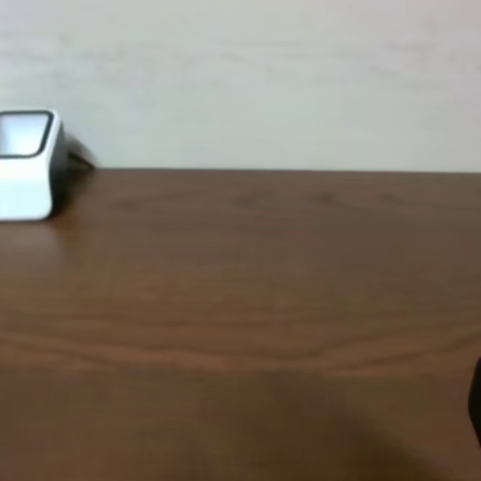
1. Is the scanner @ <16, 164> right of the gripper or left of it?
Left
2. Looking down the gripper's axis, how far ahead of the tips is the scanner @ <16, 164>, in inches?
~15.2 in
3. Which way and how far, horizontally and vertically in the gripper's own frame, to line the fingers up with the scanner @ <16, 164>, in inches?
Left by 7.9 in; down by 2.2 in
